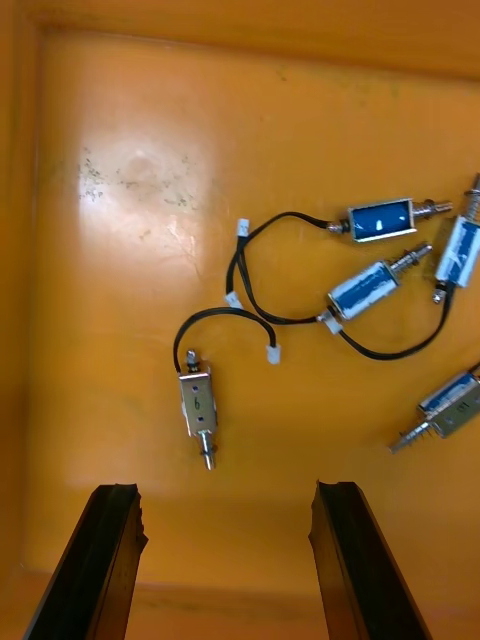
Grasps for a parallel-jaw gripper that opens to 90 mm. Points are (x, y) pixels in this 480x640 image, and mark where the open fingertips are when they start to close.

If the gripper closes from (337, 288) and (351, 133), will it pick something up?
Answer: No

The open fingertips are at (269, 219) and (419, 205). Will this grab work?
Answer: Yes

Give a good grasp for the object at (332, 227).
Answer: [[255, 249], [437, 197]]

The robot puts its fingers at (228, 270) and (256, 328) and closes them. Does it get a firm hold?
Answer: No

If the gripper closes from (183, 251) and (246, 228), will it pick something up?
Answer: No

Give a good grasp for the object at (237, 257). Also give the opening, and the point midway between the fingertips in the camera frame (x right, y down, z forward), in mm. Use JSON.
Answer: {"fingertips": [[200, 301], [275, 269]], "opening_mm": 37, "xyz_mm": [3, -11, 182]}

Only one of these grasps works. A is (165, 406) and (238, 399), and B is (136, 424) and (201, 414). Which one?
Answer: A

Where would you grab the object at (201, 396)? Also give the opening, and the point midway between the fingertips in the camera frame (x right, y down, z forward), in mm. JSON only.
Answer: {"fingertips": [[166, 422], [240, 413]], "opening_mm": 36, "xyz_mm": [-13, 52, 191]}

